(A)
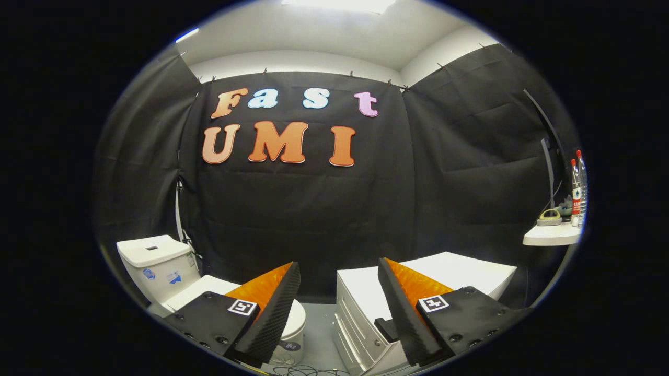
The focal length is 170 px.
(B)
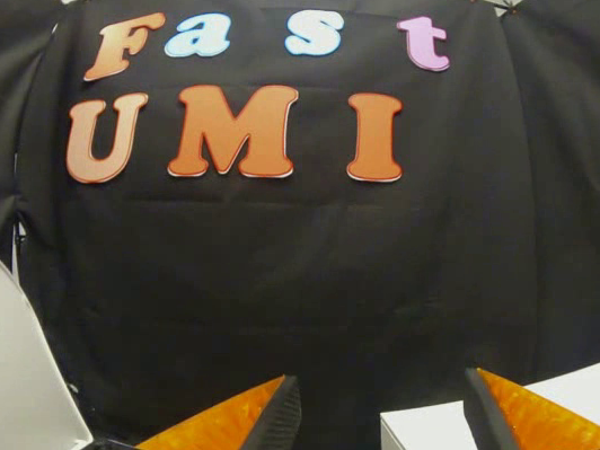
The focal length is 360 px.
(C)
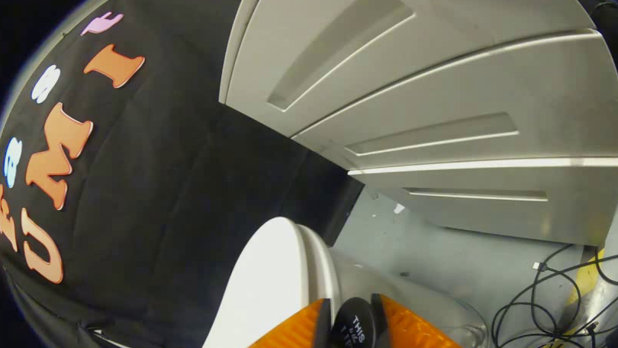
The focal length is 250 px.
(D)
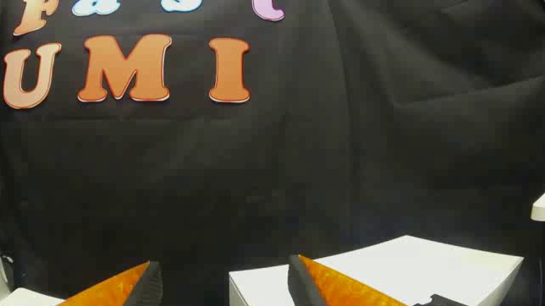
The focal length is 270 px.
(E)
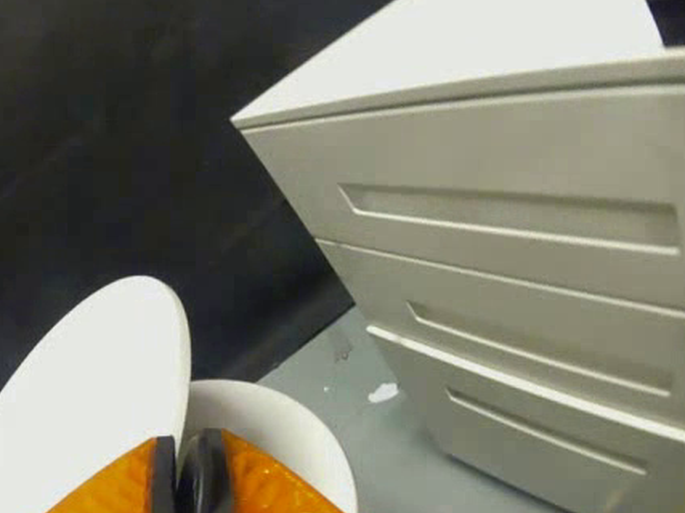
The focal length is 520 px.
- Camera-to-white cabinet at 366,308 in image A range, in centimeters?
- 32.3cm
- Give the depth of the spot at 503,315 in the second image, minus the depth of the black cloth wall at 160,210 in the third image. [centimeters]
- 26.1cm
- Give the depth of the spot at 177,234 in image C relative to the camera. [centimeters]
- 87.7cm
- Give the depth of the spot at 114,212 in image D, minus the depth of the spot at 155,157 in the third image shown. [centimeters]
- 19.8cm
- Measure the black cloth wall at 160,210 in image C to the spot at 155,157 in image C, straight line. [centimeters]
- 23.4cm
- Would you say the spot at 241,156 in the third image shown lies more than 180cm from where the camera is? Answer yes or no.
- no
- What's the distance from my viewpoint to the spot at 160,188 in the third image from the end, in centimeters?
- 83.9cm
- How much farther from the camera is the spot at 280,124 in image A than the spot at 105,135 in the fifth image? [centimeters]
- 16.5cm
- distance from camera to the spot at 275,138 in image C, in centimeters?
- 103.9cm
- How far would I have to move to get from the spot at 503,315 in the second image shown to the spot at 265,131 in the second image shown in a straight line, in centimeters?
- 109.1cm
